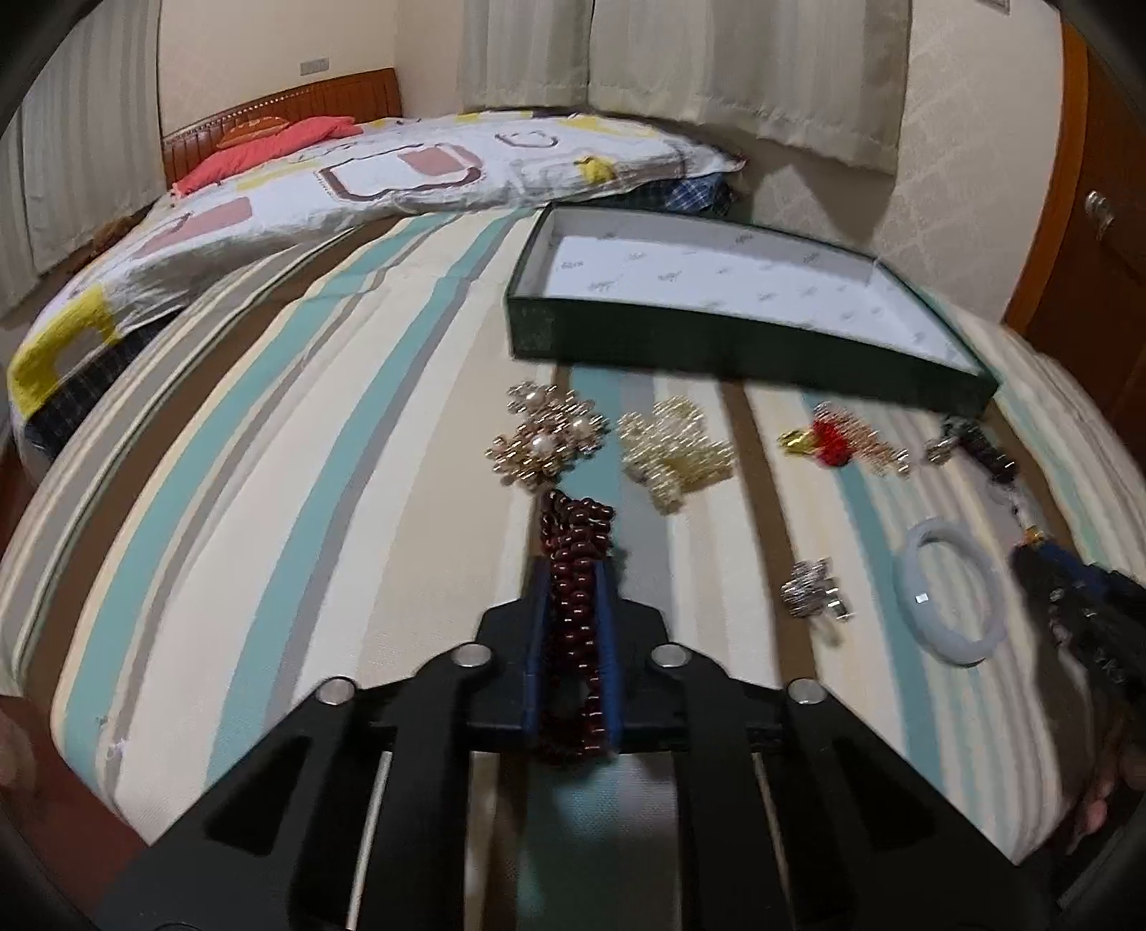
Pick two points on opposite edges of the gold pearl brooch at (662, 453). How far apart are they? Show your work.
Real size ≈ 3.6 cm
Opposite edges: (629, 475), (704, 428)
Apparent size = sqrt((704 - 629)^2 + (475 - 428)^2) = 89 px
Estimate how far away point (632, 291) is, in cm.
28.4
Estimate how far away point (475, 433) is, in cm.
18.5
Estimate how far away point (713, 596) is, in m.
0.14
